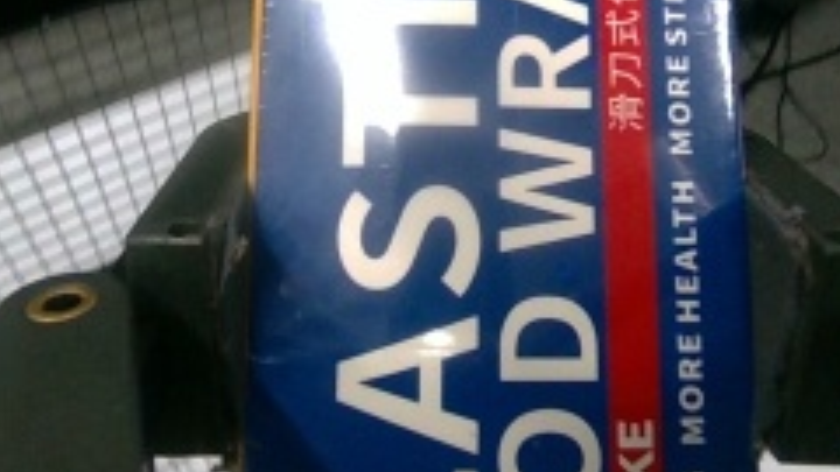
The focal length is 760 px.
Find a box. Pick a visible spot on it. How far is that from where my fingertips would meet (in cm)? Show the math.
Where the fingertips would meet: at (457, 176), depth ≈ 11.2 cm
Box: at (498, 148), depth ≈ 7.3 cm
Ahead = object depth - fingertip depth = 7.3 - 11.2 = -3.9 cm
Right of the fingertips ≈ 0.1 cm
Down from the fingertips ≈ -0.5 cm
Distance = √(ahead² + right² + down²) = √((-3.9)² + 0.1² + (-0.5)²) = 3.9 cm
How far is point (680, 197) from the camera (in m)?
0.073
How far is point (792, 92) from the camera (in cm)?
144.1
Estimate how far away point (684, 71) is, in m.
0.074
